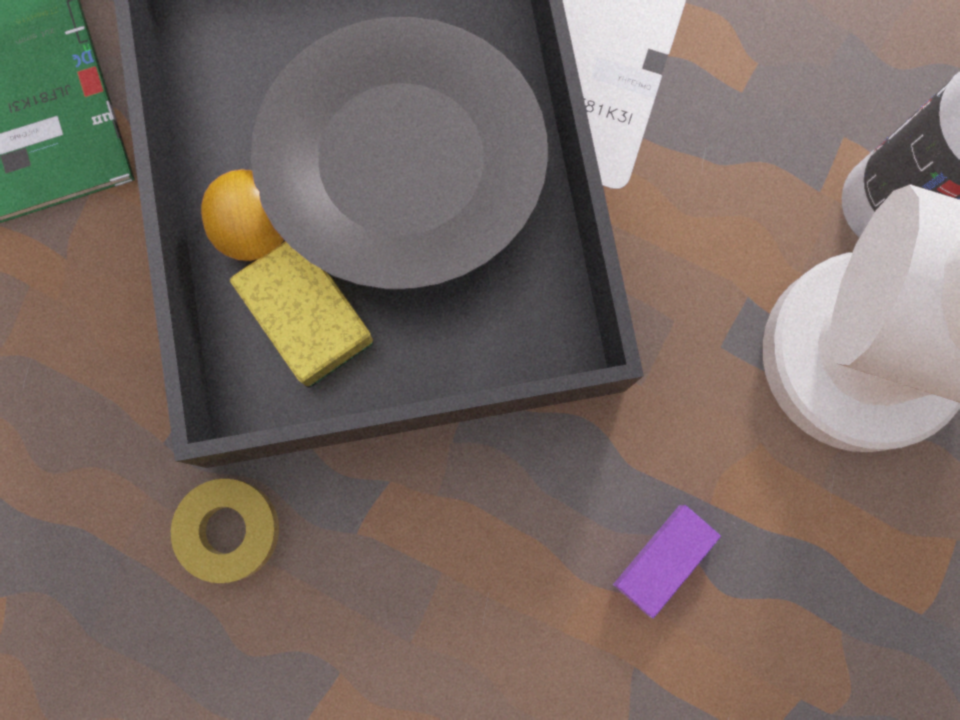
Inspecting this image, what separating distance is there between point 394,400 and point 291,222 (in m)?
0.142

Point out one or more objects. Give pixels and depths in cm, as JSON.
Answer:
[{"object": "block", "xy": [667, 560], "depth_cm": 65.1}, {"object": "sponge", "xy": [302, 313], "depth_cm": 66.0}]

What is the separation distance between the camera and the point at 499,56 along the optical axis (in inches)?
26.54

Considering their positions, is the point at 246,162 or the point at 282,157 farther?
the point at 246,162

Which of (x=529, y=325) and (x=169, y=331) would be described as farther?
(x=529, y=325)

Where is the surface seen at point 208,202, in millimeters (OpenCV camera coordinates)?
(-182, -105, 647)

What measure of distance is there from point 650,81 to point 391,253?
0.817 feet

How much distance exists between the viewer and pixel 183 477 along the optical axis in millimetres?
676

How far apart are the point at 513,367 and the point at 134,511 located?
0.283 metres

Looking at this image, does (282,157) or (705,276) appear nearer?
(282,157)

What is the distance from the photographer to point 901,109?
0.731m

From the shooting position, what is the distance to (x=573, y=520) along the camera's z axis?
676mm

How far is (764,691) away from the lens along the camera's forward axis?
2.161 ft

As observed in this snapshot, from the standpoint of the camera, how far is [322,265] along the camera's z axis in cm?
63.4

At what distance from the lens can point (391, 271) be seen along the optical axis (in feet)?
2.093

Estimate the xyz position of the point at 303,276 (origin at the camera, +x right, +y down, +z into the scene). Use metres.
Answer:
(-0.121, -0.057, 0.665)

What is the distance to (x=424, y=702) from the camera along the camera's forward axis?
0.654 metres

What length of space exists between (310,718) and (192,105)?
1.467 feet
